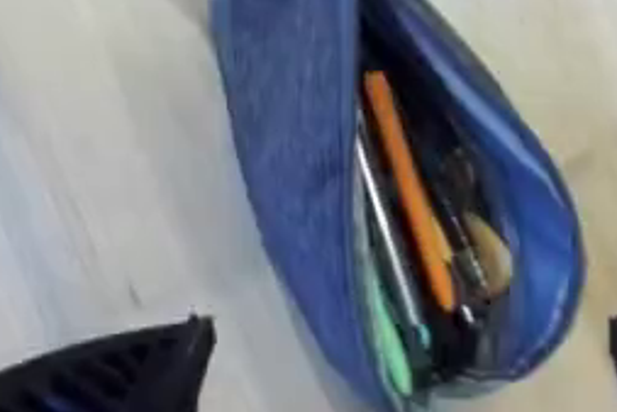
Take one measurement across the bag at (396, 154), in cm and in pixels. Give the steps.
True size ~ 12.5 cm
Endpoints: (255, 207), (513, 111)
Size in pixels = sqrt((513 - 255)**2 + (207 - 111)**2) = 275 px
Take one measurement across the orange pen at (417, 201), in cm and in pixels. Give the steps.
True size ~ 11.3 cm
Endpoints: (374, 72), (453, 307)
Size in pixels = sqrt((453 - 374)**2 + (307 - 72)**2) = 248 px
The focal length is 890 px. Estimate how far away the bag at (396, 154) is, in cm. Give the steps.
Distance from the camera = focal length * true size / size in pixels = 890 * 12.5 / 275 = 40.5 cm
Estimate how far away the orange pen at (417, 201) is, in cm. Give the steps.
Distance from the camera = focal length * true size / size in pixels = 890 * 11.3 / 248 = 40.6 cm
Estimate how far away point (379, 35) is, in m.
0.39
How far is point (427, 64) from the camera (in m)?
0.37
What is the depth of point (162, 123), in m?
0.41
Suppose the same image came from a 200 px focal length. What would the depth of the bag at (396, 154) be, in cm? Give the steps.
Distance from the camera = focal length * true size / size in pixels = 200 * 12.5 / 275 = 9.1 cm
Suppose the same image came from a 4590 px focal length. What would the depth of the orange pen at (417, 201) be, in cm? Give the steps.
Distance from the camera = focal length * true size / size in pixels = 4590 * 11.3 / 248 = 209.1 cm
